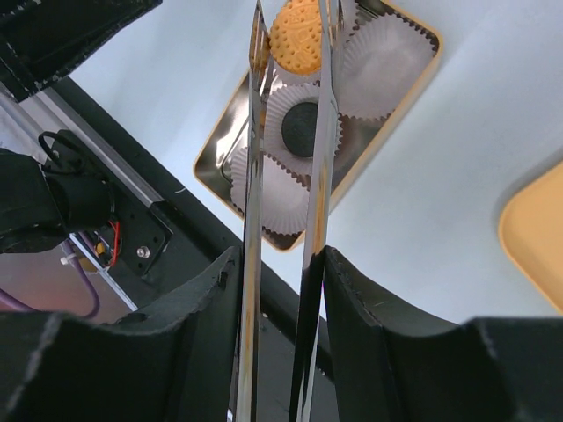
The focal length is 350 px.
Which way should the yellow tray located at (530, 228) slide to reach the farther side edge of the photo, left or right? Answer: Left
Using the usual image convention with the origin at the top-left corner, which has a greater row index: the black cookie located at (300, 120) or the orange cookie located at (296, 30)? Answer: The black cookie
